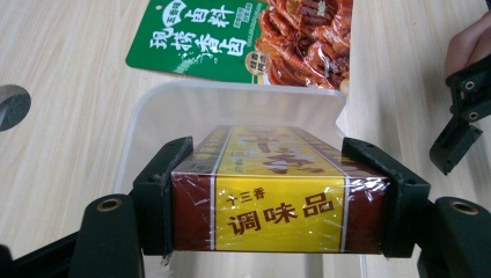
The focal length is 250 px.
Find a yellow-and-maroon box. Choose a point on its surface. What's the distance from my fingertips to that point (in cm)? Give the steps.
Where the fingertips would meet: pixel (266, 155), depth ≈ 11.4 cm
Yellow-and-maroon box: pixel (271, 195), depth ≈ 6.8 cm
Ahead = object depth − fingertip depth = 6.8 − 11.4 = -4.6 cm
Right of the fingertips ≈ -0.3 cm
Down from the fingertips ≈ 0.8 cm
Total distance = √(ahead² + right² + down²) = √((-4.6)² + (-0.3)² + 0.8²) = 4.7 cm
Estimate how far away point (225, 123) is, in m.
0.18
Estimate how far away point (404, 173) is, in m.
0.07
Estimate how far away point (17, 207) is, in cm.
20.8
